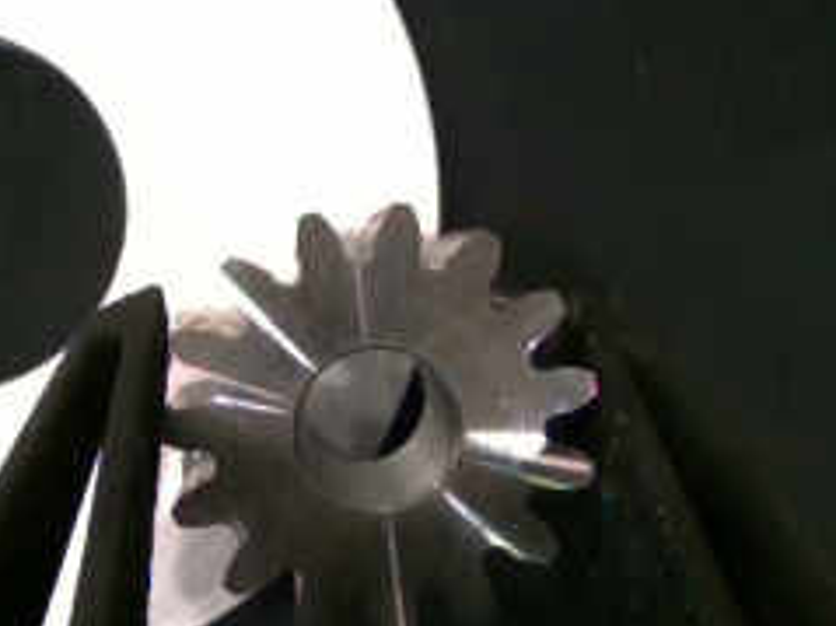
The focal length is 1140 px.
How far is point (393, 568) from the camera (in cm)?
12.3
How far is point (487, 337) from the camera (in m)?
0.12
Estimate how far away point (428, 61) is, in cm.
16.4
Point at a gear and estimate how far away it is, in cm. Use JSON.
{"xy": [309, 431], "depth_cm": 12.8}
